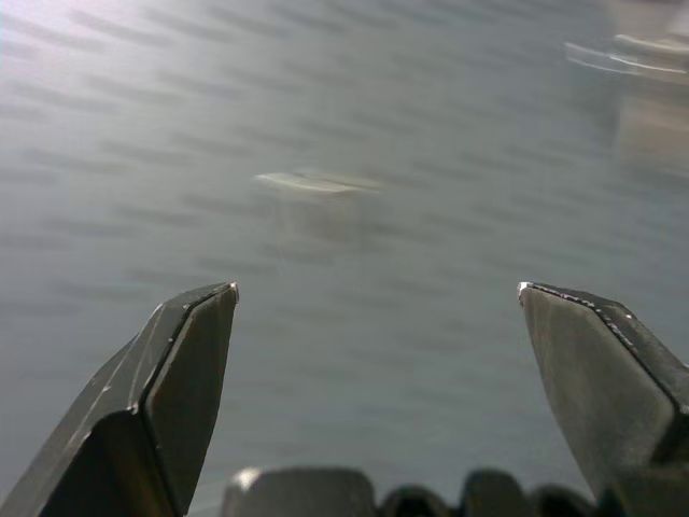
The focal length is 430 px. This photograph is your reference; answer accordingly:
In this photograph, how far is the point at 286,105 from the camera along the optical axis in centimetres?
23.8

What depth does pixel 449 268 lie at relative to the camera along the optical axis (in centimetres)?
28.7

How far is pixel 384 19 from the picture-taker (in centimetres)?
25.4

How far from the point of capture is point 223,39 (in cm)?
22.2

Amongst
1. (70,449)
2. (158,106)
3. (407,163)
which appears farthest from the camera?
(407,163)

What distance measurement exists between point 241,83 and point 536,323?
7.77 inches

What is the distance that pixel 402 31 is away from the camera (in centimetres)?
25.8

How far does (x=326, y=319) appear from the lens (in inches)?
10.15

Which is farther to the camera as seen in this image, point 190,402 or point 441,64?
point 441,64

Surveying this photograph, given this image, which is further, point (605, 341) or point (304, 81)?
point (304, 81)

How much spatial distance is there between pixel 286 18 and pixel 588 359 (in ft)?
0.756

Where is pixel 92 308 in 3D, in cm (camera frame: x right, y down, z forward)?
(-12.7, 2.4, 21.2)

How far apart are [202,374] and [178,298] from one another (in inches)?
0.67

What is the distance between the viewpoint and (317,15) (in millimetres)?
239

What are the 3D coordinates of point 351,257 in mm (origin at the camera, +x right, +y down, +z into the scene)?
(5, -1, 260)

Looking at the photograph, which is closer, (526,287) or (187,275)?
(526,287)

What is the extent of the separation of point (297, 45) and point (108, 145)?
115 mm

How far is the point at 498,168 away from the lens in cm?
29.4

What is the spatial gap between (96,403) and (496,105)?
29.6 cm

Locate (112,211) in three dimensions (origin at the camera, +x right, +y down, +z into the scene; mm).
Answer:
(-116, -24, 212)

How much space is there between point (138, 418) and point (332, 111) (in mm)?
218

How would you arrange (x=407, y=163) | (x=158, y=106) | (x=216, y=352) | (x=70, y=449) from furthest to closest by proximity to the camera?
(x=407, y=163), (x=158, y=106), (x=216, y=352), (x=70, y=449)

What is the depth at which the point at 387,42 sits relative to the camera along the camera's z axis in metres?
0.256
